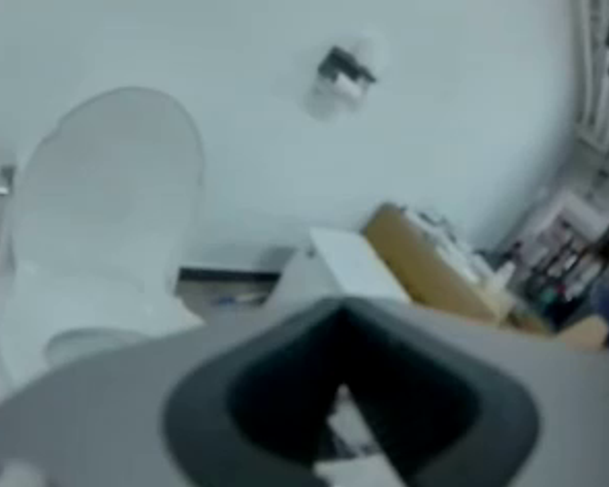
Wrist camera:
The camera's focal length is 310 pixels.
Prompt: Point (453, 261) and point (558, 91): which one is nearer to the camera? Tell me briefly.
Response: Point (453, 261) is closest.

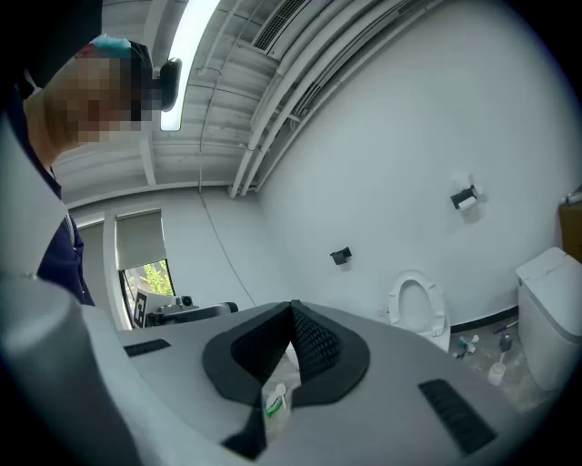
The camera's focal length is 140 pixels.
Prompt: Point (292, 281) and point (397, 203): which one is nearer to the camera? Tell me briefly.
Response: Point (397, 203) is closest.

